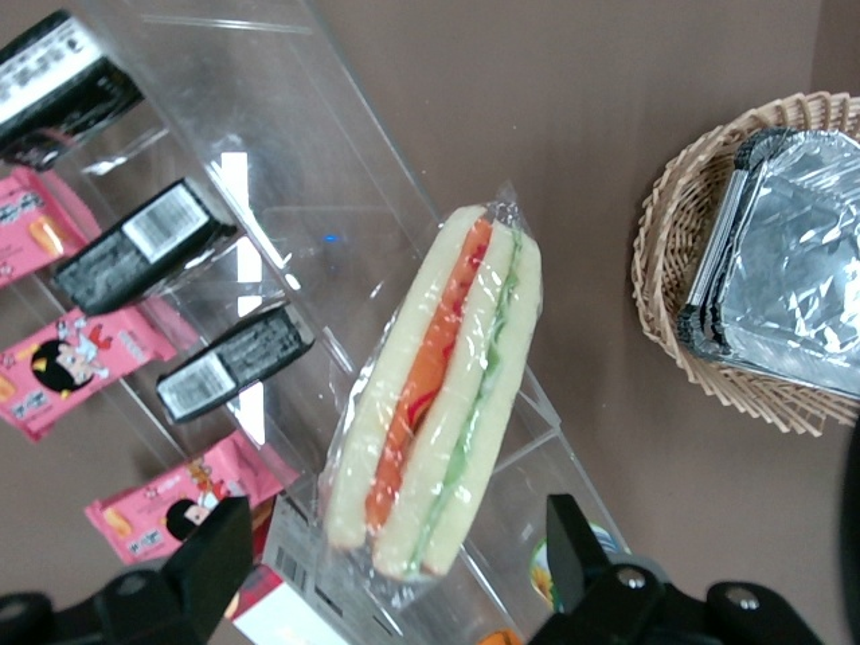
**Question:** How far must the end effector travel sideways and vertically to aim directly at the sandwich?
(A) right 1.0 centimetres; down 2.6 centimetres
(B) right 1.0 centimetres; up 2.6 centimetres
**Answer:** (B) right 1.0 centimetres; up 2.6 centimetres

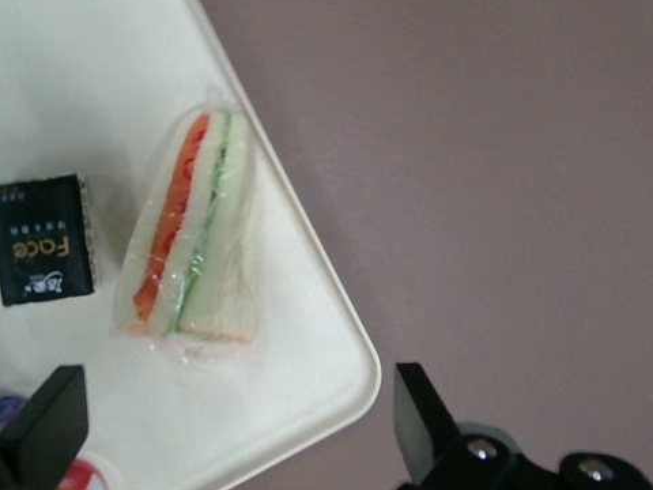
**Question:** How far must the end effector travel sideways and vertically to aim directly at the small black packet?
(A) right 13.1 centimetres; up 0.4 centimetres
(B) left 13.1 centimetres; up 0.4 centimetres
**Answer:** (B) left 13.1 centimetres; up 0.4 centimetres

